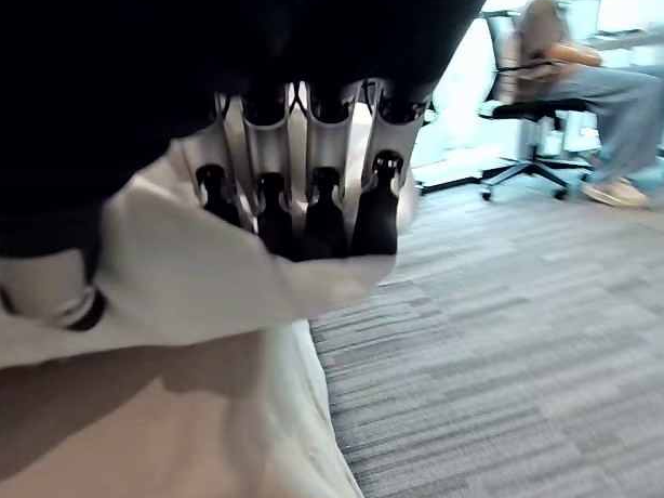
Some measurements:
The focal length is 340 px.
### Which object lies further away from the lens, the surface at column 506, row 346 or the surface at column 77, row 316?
the surface at column 506, row 346

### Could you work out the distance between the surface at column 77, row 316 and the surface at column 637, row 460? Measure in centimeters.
around 104.7 cm

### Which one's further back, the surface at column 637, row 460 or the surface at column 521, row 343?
the surface at column 521, row 343

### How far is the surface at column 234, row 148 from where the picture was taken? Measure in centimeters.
around 11.0 cm

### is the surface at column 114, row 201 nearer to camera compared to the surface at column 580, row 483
yep

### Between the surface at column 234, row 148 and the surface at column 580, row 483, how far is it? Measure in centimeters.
around 94.4 cm

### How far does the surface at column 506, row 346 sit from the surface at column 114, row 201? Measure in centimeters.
around 121.7 cm

